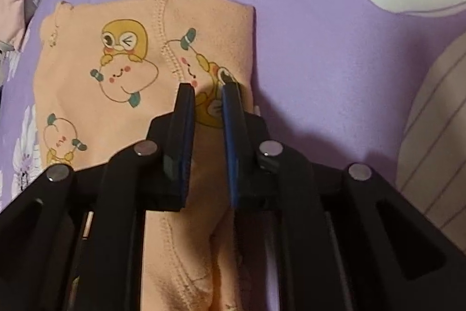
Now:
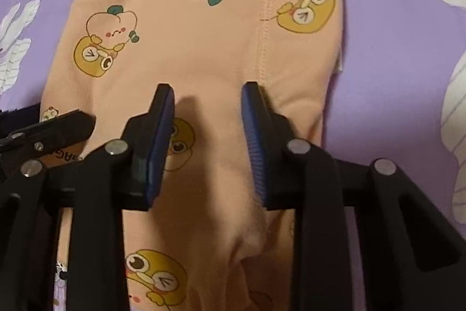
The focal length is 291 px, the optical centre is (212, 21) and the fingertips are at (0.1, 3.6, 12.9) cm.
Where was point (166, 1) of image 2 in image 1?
[93, 106]
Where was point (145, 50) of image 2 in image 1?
[96, 155]
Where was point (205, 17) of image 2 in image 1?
[135, 117]
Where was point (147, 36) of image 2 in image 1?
[92, 143]
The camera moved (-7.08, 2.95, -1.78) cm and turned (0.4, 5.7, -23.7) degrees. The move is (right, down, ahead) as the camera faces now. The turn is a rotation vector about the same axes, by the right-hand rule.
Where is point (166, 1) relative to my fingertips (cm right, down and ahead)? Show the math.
Same point in image 1: (93, 106)
Lens distortion: too large to triangulate
Estimated depth ≈ 16.3 cm
Right of the camera = (x − centre x) × depth ÷ focal length = (166 − 212) × 16.3 ÷ 291 = -2.6 cm
Down from the camera = (y − centre y) × depth ÷ focal length = (1 − 21) × 16.3 ÷ 291 = -1.1 cm
Offset = (right, down, depth) − fingertips = (-2.6, -1.1, 16.3) − (0.1, 3.6, 12.9) = (-2.7, -4.7, 3.4) cm
Between the fingers? no
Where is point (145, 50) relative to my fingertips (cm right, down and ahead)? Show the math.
Same point in image 1: (96, 155)
Lens distortion: too large to triangulate
Estimated depth ≈ 15.4 cm
Right of the camera ≈ -3.7 cm
Down from the camera ≈ 1.5 cm
Offset = (right, down, depth) − fingertips = (-3.7, 1.5, 15.4) − (0.1, 3.6, 12.9) = (-3.8, -2.1, 2.5) cm
Between the fingers? no
